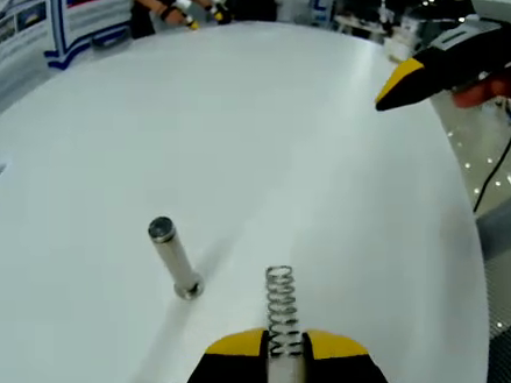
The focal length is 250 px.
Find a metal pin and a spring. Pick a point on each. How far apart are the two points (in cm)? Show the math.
Metal pin: pixel (187, 282), depth ≈ 12.2 cm
Spring: pixel (285, 342), depth ≈ 11.8 cm
Difference across the image ≈ 6.1 cm
Depth difference = 12.2 - 11.8 = 0.4 cm
Total distance = √(difference across the image² + depth difference²) = √(6.1² + 0.4²) = 6.1 cm
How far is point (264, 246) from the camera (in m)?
0.160
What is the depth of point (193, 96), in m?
0.303
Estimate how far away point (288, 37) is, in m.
0.743
